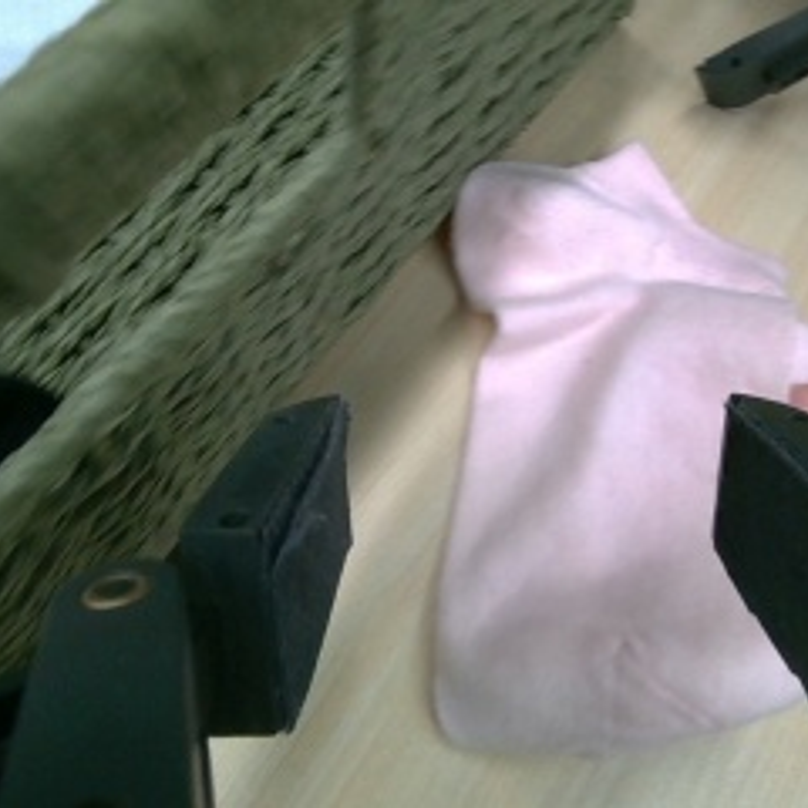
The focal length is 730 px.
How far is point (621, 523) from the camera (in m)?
0.182
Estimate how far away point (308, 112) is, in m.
0.195
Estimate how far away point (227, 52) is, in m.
0.070
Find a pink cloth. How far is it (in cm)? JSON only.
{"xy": [604, 654], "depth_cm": 17.3}
